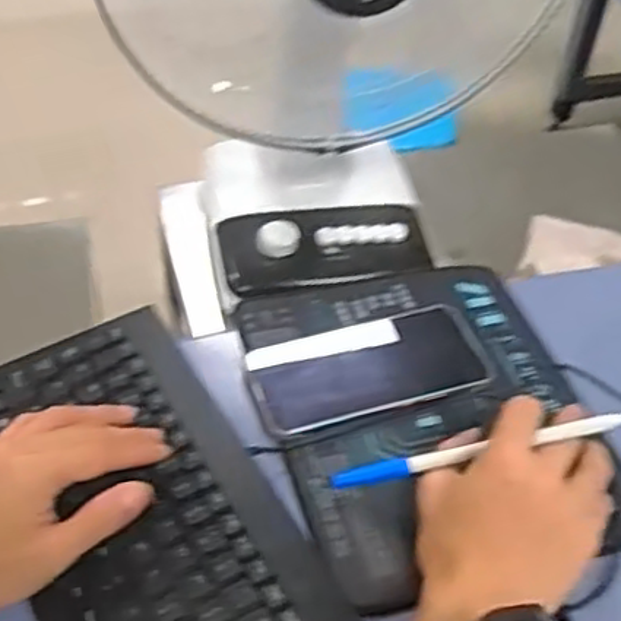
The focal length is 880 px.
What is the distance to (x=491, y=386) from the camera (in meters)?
0.592

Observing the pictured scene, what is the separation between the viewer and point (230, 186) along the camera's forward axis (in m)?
1.121

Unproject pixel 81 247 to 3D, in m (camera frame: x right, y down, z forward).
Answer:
(-0.277, -0.076, 1.042)

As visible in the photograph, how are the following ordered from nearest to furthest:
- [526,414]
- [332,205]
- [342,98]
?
1. [526,414]
2. [342,98]
3. [332,205]

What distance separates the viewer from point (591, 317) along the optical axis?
0.673m

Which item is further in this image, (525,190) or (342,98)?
(525,190)

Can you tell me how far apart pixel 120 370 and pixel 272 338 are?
0.113 metres

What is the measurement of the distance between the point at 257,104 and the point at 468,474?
1.746 ft

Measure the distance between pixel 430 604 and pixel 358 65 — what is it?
0.578 meters

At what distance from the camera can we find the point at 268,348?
23.90 inches

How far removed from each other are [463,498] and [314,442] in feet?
0.376

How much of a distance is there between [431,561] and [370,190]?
2.216 feet

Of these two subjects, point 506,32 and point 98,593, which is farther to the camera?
point 506,32

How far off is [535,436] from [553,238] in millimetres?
664

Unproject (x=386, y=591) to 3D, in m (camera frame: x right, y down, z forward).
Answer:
(0.043, 0.158, 0.496)

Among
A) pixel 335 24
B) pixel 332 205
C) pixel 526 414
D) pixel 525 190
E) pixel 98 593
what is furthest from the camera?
pixel 525 190

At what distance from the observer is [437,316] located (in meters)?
0.639

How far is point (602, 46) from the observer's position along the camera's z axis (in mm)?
2207

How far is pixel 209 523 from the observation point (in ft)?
1.606

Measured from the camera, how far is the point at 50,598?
457mm

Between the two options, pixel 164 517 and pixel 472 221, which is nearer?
pixel 164 517

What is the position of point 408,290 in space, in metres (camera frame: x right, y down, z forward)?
(0.075, -0.016, 0.679)

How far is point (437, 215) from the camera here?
1223mm
